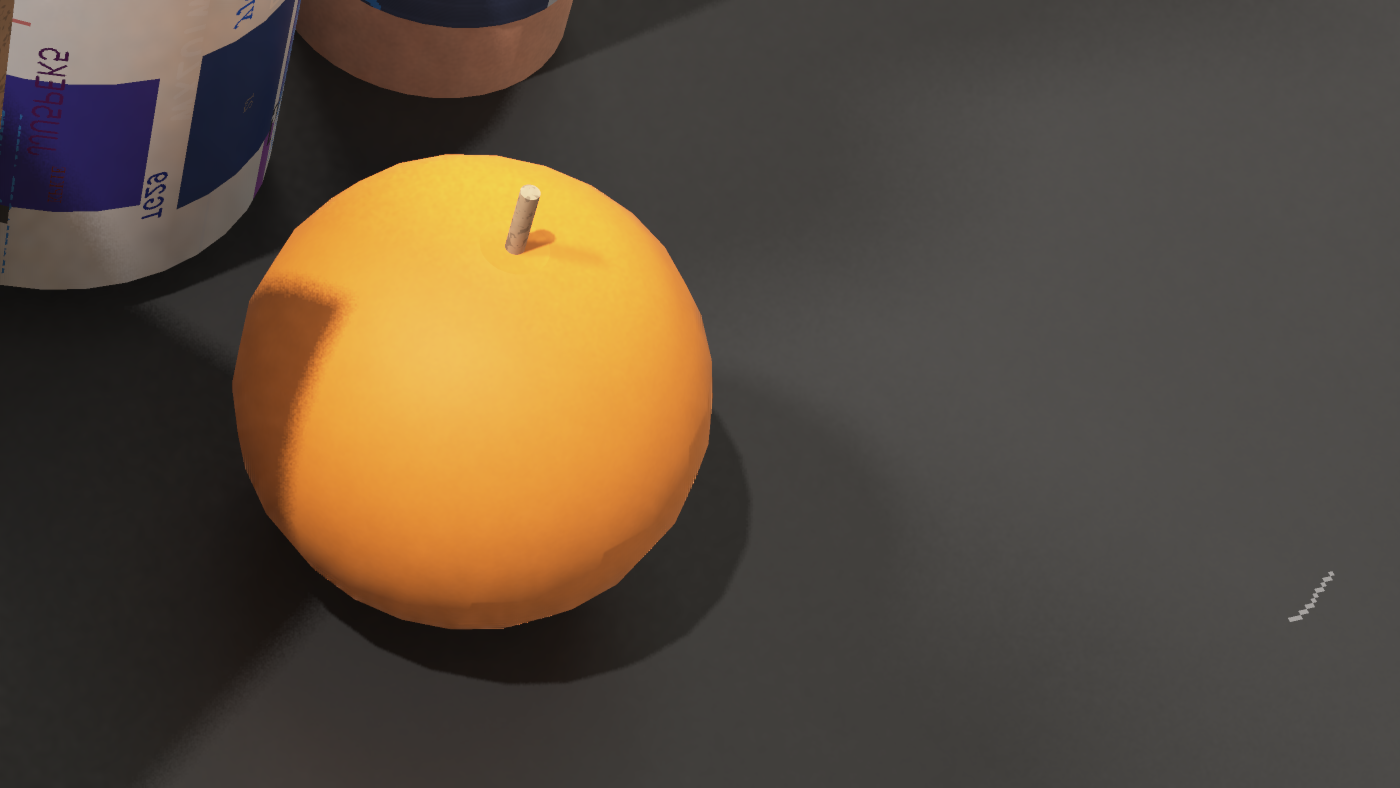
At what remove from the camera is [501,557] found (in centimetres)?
43.3

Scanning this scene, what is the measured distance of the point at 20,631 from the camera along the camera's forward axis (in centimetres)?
45.0

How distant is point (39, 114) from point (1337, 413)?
0.652 feet

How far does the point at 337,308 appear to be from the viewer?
1.414 feet

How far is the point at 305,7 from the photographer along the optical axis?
0.52 meters

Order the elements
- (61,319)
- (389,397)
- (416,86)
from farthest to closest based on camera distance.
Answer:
(416,86) → (61,319) → (389,397)

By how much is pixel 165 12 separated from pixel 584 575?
0.09 metres

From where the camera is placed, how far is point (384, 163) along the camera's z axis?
1.692ft

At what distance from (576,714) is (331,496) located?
0.166 feet

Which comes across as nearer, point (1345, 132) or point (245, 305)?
point (245, 305)

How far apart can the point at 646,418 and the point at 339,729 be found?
59mm

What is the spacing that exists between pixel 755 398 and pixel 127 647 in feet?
0.33

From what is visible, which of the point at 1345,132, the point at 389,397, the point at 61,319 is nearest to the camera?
the point at 389,397

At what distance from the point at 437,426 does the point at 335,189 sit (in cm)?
9.4

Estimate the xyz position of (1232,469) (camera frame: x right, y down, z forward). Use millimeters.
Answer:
(78, 11, 515)

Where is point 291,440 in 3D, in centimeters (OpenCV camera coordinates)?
(-5.0, 0.6, 43.4)

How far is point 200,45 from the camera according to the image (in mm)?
452

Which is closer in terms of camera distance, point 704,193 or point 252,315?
point 252,315

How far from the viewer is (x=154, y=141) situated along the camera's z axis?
46.2 cm

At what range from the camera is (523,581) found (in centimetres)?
43.7

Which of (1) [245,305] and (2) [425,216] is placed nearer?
(2) [425,216]

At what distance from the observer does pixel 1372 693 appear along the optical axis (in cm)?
49.5

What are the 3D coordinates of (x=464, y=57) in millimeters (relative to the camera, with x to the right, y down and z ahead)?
(-35, -50, 521)
